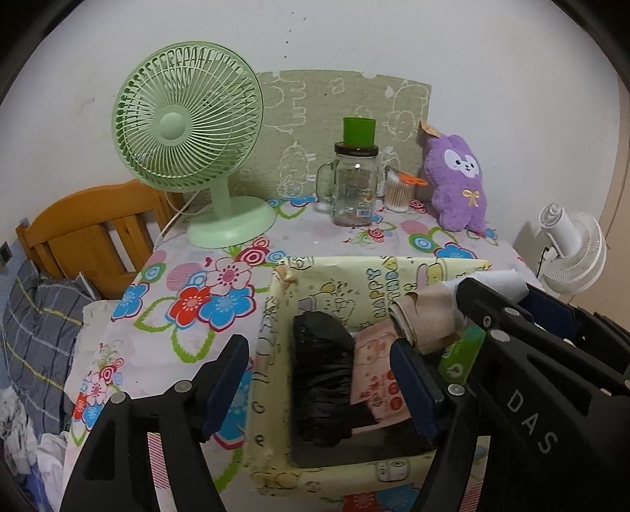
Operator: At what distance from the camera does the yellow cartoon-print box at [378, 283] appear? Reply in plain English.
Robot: From the viewpoint of this photo, the yellow cartoon-print box at [378, 283] is 19.6cm away.
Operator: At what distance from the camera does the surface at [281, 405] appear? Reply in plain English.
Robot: From the viewpoint of this photo, the surface at [281, 405] is 12.8cm away.
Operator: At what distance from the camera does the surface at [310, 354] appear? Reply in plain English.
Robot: From the viewpoint of this photo, the surface at [310, 354] is 17.2cm away.
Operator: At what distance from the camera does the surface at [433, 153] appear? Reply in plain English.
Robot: From the viewpoint of this photo, the surface at [433, 153] is 41.3cm away.
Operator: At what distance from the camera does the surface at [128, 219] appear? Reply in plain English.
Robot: From the viewpoint of this photo, the surface at [128, 219] is 47.9cm away.
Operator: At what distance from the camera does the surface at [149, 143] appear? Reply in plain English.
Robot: From the viewpoint of this photo, the surface at [149, 143] is 21.7cm away.
